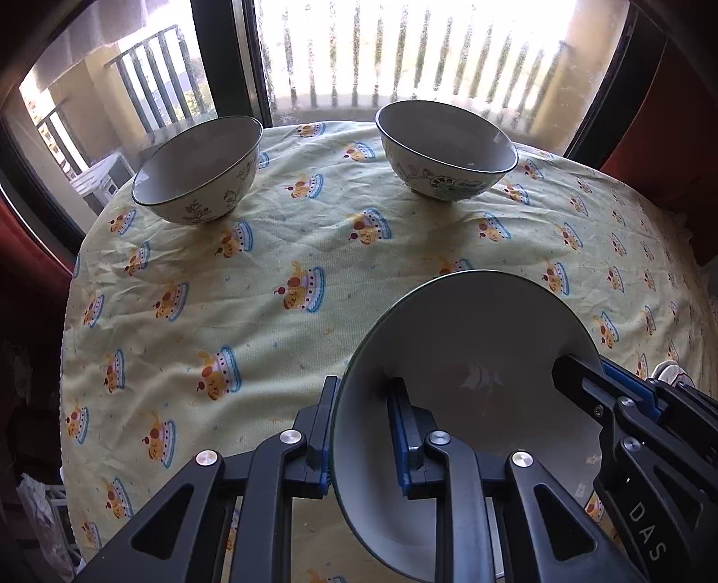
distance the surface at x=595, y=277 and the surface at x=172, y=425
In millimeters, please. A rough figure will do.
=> 418 mm
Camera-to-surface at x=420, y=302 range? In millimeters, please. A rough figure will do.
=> 104 mm
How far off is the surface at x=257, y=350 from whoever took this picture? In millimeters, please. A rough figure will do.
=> 179 mm
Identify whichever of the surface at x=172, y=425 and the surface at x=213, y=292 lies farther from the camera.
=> the surface at x=213, y=292
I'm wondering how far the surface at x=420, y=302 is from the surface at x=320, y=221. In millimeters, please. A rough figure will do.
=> 153 mm
